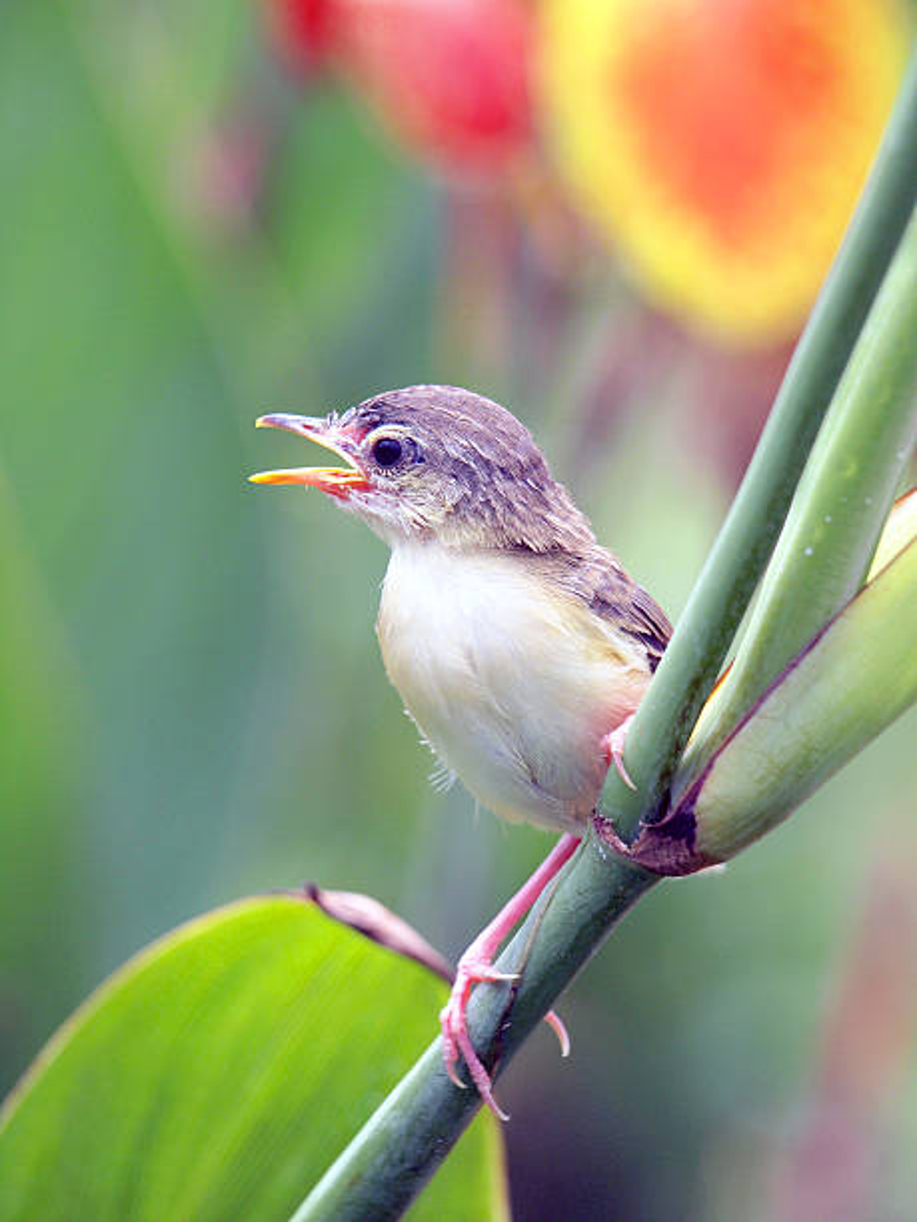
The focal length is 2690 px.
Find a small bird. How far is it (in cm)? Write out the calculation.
Location: (492, 625)
Edge pixels: (432, 386), (564, 1045)
Span in pixels = sqrt((564 - 432)^2 + (1045 - 386)^2) = 672 px
Real span ≈ 5.6 cm
Depth = focal length * real span / span in pixels = 2690 * 5.6 / 672 = 22.4 cm
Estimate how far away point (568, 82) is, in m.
0.297
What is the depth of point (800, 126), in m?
0.293
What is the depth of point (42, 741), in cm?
30.7
